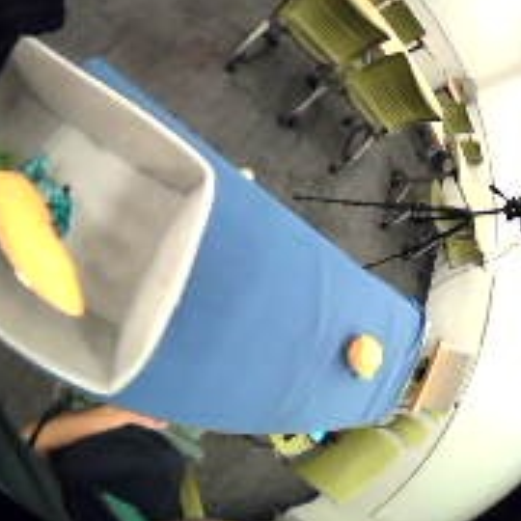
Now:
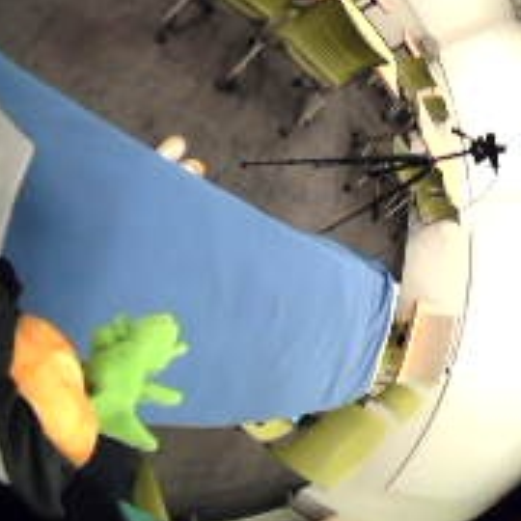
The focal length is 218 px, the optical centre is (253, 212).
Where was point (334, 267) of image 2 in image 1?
[388, 305]
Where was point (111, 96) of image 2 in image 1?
[183, 119]
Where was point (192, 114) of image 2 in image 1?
[255, 145]
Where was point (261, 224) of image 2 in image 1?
[347, 268]
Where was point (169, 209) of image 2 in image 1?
[291, 254]
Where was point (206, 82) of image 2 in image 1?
[270, 116]
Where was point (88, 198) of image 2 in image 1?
[234, 240]
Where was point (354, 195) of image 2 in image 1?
[389, 233]
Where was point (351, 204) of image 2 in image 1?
[386, 241]
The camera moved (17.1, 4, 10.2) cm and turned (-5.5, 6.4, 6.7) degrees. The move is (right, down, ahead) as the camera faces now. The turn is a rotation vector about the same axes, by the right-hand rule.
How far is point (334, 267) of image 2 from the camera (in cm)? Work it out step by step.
Same point in image 1: (388, 305)
Lens distortion: too large to triangulate
Depth ≈ 56.1 cm
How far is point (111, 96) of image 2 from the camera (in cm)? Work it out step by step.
Same point in image 1: (183, 119)
Lens distortion: too large to triangulate
Depth ≈ 98.8 cm
